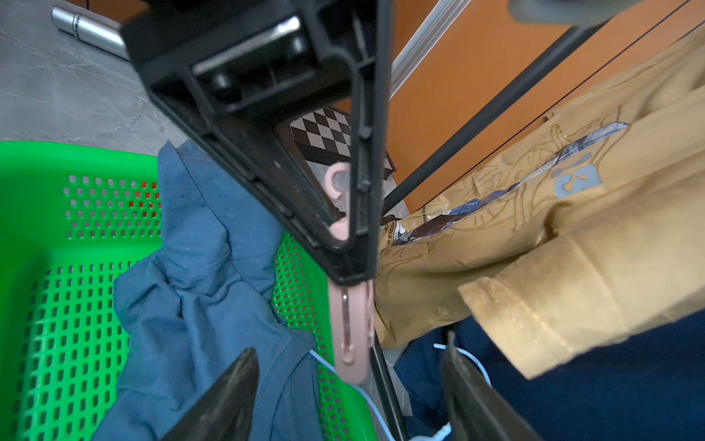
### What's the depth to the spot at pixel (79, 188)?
204 millimetres

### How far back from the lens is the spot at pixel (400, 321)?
331 millimetres

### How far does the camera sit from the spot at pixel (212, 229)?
252 millimetres

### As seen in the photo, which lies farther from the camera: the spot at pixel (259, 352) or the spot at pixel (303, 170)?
The spot at pixel (259, 352)

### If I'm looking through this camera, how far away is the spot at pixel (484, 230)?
238 millimetres

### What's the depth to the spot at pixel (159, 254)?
247 millimetres

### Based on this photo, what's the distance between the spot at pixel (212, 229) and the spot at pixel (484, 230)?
259 millimetres

